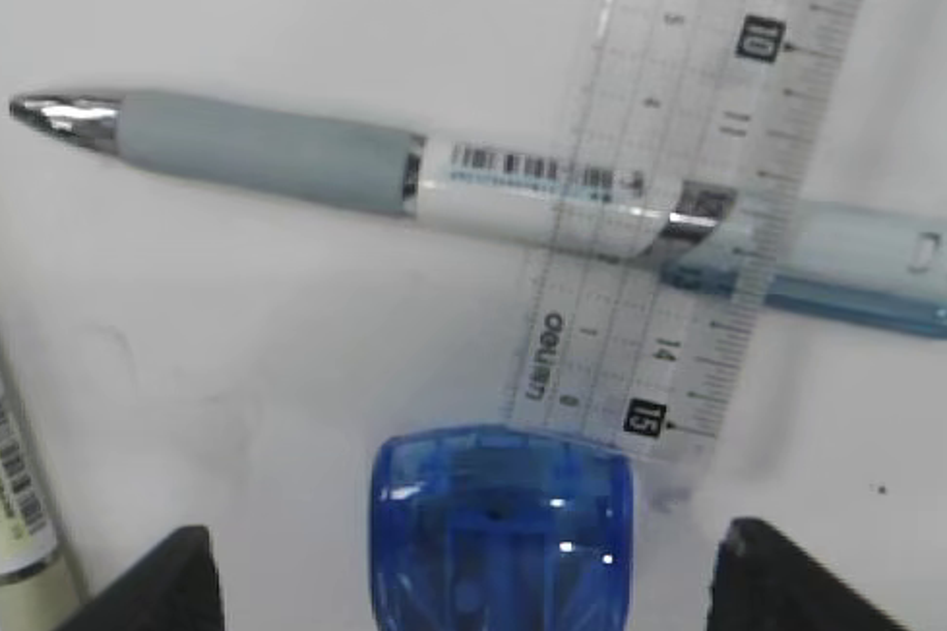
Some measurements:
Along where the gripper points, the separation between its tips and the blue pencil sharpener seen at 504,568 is 0.3 inches.
